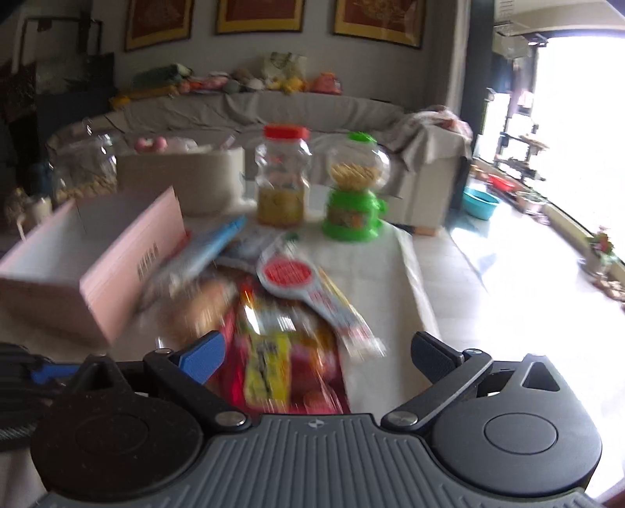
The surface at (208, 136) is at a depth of 1626 mm.
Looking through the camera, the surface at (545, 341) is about 977 mm away.
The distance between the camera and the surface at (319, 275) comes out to 302 mm.
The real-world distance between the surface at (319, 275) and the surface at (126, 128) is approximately 2412 mm.
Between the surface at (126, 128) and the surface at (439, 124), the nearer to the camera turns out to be the surface at (439, 124).
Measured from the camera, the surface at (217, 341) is 120 mm away.
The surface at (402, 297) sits 315 mm from the camera.
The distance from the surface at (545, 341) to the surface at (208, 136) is 2170 mm.
